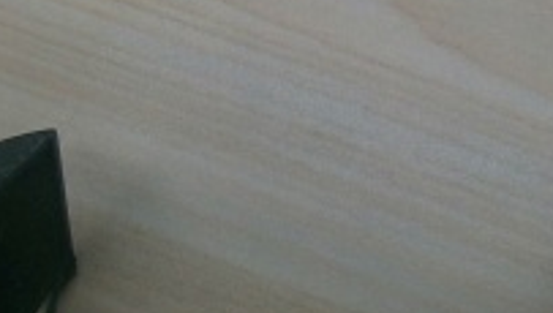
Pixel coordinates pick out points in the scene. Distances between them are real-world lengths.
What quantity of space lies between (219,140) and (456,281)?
1.84 inches

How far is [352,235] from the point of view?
9.9 centimetres

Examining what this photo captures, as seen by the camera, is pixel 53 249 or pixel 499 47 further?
pixel 499 47

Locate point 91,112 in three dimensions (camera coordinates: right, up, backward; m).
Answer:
(-0.034, 0.008, -0.110)

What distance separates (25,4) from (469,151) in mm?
92

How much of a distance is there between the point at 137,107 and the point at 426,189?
0.054 metres

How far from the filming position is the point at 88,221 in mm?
102

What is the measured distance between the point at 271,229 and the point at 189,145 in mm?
21

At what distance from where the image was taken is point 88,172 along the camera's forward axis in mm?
106

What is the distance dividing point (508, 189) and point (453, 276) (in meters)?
0.019

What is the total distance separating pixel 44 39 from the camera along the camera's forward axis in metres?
0.117

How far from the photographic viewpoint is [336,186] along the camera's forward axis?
103 mm

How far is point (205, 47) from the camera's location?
0.115m

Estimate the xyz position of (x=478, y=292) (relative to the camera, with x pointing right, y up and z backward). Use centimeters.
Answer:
(3.2, -2.2, -9.5)

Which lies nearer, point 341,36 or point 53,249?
point 53,249

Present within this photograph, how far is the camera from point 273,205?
0.102m

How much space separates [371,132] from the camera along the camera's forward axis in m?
0.106

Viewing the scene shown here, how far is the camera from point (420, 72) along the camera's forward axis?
11.1 cm

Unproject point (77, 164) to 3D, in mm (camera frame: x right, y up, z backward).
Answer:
(-35, -1, -106)
